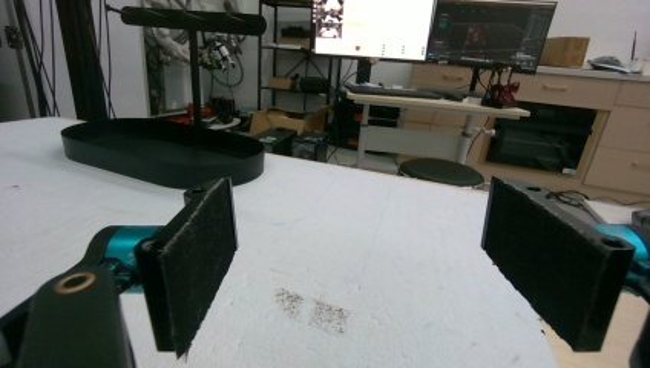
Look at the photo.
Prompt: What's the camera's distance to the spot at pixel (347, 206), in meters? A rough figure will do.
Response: 0.37 meters

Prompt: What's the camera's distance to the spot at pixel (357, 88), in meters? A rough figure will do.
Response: 1.58 meters

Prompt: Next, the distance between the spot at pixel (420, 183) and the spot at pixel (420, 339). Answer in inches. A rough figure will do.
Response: 11 inches

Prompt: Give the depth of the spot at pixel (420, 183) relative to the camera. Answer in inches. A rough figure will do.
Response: 18 inches

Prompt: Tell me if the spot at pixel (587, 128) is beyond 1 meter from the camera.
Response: Yes

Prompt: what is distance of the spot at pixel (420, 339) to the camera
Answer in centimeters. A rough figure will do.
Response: 20 centimeters

